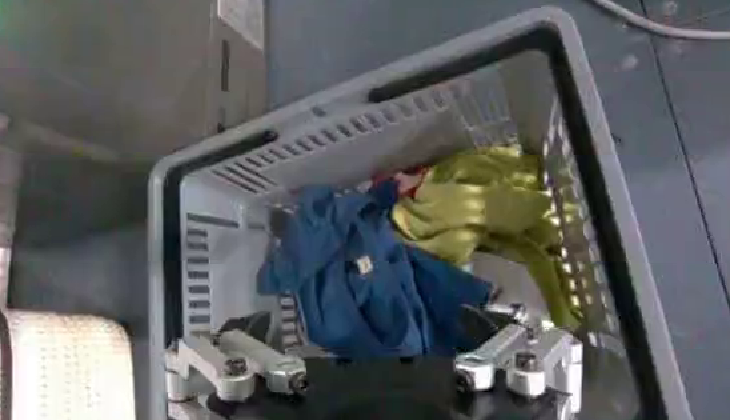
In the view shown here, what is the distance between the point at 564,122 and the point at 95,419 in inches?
26.06

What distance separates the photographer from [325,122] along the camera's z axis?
393mm

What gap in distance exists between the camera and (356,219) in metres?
0.449

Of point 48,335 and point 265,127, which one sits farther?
point 48,335

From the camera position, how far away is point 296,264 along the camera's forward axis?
0.473 m

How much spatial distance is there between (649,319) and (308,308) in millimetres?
309

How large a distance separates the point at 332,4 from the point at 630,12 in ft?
1.317

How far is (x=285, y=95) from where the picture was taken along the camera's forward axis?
26.69 inches

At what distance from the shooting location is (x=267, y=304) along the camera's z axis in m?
0.528

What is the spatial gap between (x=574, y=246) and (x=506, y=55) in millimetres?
175

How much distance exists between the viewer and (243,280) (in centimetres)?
51.0

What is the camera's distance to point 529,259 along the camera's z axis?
1.414 feet

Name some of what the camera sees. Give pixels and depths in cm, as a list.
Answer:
- grey plastic laundry basket (191,246): 44.7 cm

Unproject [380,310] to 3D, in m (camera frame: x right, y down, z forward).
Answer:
(0.014, 0.097, 0.426)

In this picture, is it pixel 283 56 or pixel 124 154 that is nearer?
pixel 124 154

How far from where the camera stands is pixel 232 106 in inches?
23.78

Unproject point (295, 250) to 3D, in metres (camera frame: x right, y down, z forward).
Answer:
(-0.076, 0.043, 0.476)
